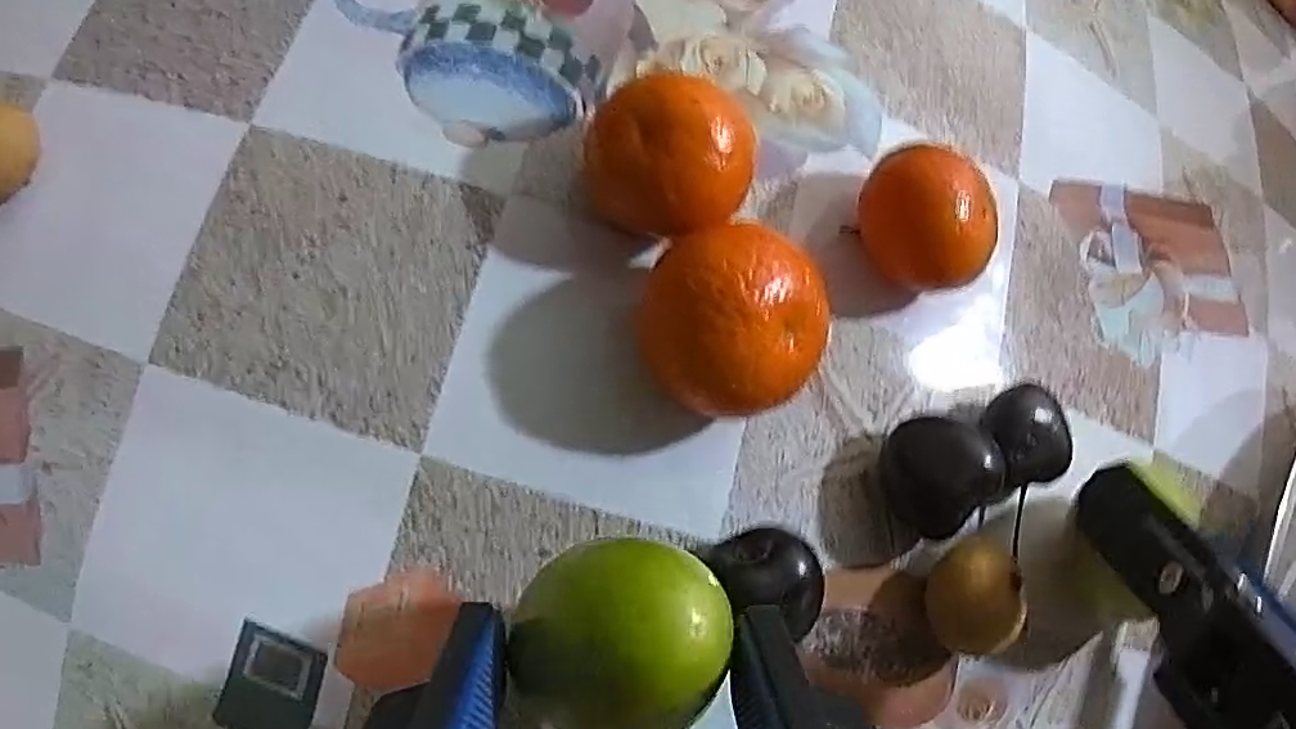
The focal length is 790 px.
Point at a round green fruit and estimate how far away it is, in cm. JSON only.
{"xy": [620, 634], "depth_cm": 10.1}
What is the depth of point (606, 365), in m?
0.17
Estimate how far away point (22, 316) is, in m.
0.15
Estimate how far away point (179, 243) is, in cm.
15.8
